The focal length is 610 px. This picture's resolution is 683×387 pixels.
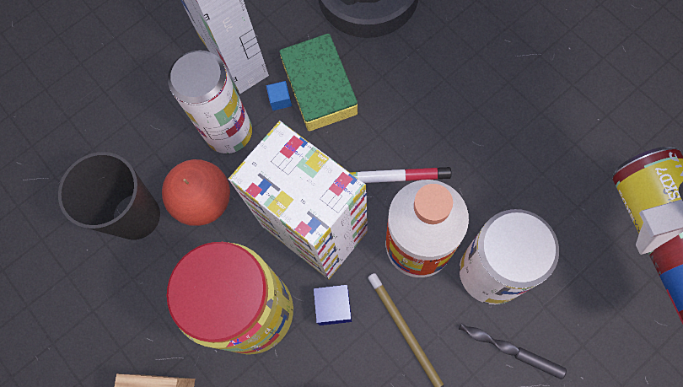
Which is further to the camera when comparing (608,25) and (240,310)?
(608,25)

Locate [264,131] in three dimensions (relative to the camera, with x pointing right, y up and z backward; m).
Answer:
(-0.085, 0.068, -0.670)

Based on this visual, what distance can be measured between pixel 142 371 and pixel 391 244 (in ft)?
0.914

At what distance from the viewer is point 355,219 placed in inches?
21.00

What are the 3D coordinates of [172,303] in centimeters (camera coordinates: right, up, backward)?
(-13.0, -8.5, -46.8)

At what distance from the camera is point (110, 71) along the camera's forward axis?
70.2cm

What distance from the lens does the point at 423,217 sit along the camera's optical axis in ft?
1.554

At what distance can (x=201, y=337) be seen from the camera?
0.459 metres

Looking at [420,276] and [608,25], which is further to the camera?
[608,25]

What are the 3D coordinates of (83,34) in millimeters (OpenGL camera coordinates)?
(-304, 187, -718)

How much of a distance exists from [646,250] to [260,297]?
0.951ft

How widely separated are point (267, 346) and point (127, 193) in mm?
225

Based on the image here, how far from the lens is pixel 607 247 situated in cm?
61.5

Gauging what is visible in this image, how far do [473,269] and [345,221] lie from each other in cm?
12.7

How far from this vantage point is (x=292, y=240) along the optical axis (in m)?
0.544

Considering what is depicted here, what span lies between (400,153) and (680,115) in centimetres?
30.5

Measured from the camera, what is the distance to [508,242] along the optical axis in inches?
19.61

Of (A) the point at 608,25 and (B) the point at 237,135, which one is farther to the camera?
(A) the point at 608,25

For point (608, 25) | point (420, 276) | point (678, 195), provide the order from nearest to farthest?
point (678, 195), point (420, 276), point (608, 25)

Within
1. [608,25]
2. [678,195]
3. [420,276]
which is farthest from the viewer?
[608,25]

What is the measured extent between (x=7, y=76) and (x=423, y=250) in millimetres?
530

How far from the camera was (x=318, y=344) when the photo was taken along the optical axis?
600 mm

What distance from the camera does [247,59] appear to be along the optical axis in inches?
25.05
